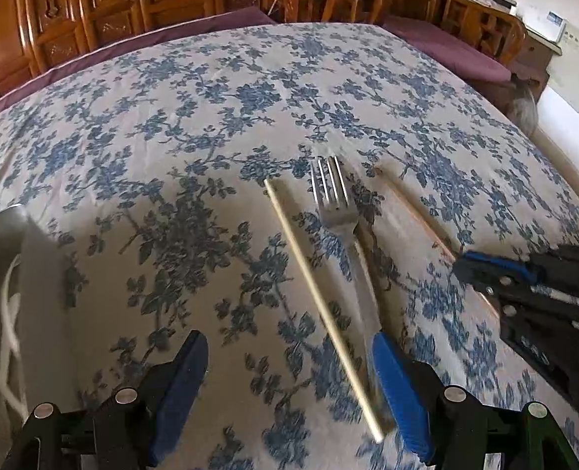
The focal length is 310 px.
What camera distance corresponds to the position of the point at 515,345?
11.4 centimetres

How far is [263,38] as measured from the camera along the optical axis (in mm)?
435

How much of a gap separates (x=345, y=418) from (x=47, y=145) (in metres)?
0.402

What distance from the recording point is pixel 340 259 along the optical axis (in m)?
0.197

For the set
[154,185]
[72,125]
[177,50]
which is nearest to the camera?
[154,185]

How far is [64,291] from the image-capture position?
17.1 cm

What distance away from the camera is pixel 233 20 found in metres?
0.814

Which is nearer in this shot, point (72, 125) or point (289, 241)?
point (289, 241)

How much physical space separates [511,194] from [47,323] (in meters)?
0.398

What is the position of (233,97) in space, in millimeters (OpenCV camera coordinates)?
(-62, -153, 310)

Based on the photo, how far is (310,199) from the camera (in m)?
0.225

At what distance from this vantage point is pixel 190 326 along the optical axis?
166 mm

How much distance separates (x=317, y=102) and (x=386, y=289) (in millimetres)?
218

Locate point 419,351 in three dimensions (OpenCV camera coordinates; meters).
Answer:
(0.078, 0.069, 0.162)

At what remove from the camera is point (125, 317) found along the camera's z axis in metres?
0.166

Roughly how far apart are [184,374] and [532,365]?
0.150m

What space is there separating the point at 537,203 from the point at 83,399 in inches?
16.79

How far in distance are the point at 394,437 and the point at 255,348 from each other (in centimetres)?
9.4

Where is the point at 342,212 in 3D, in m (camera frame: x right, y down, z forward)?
(0.038, -0.016, 0.215)

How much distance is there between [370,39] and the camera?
469 mm

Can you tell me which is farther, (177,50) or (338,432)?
(177,50)

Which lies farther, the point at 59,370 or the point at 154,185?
the point at 154,185

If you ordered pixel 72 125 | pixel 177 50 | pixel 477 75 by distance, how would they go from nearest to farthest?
1. pixel 72 125
2. pixel 177 50
3. pixel 477 75
